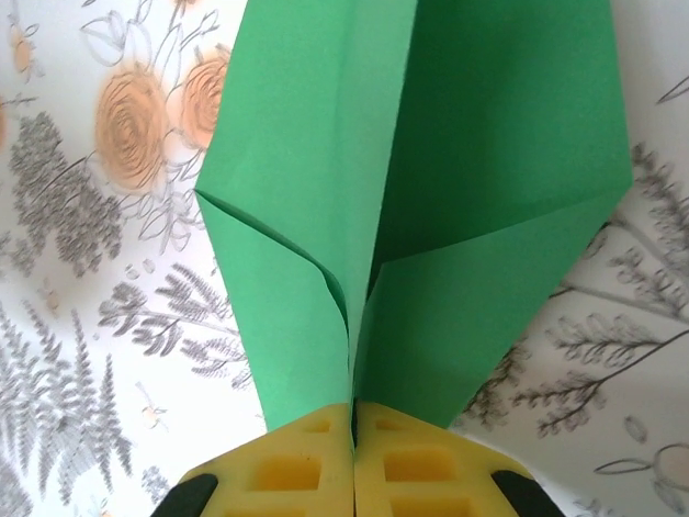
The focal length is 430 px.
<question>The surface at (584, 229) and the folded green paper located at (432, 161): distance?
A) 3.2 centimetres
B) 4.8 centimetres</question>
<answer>A) 3.2 centimetres</answer>
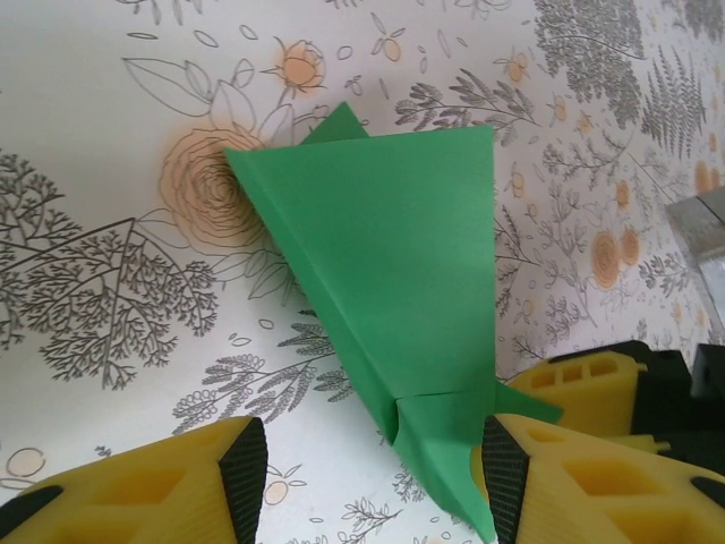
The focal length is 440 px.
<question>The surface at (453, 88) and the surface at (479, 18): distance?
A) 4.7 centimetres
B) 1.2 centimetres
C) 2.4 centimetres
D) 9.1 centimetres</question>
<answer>A) 4.7 centimetres</answer>
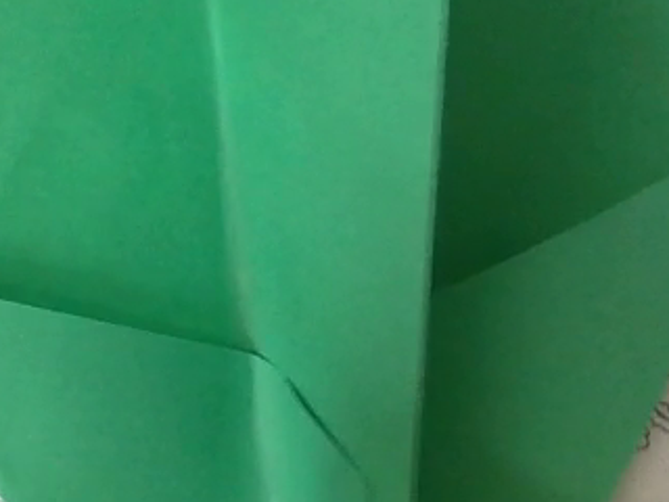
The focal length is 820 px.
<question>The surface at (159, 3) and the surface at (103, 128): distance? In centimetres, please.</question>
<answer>1.8 centimetres.</answer>
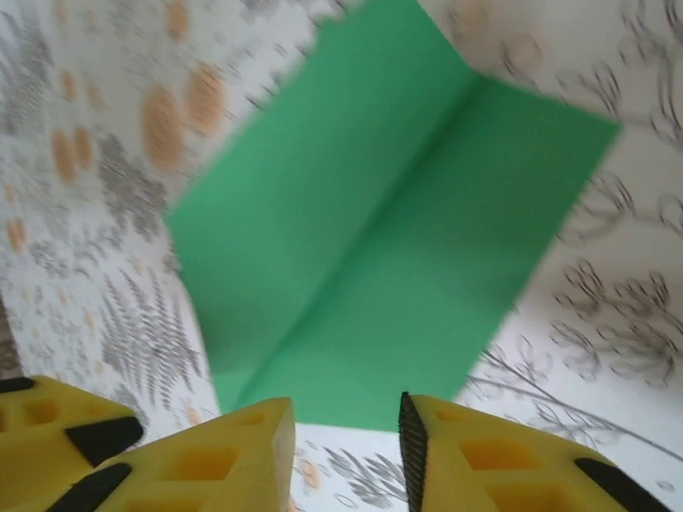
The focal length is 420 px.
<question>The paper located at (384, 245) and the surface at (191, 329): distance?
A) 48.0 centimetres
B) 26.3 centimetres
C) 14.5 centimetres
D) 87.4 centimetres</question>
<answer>C) 14.5 centimetres</answer>
